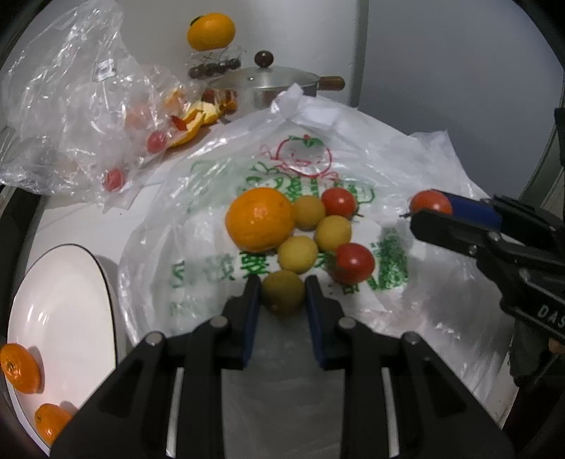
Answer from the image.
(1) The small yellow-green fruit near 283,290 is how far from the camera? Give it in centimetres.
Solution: 11.0
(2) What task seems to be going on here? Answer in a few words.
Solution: Picking up and sorting fruit
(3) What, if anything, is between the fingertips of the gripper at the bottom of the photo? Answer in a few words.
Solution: A small yellow-green fruit
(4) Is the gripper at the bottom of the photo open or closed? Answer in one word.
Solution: Closed
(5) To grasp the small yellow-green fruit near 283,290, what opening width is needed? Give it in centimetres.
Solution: 2.2
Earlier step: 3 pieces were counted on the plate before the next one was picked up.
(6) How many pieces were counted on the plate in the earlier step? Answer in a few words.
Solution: 3 pieces
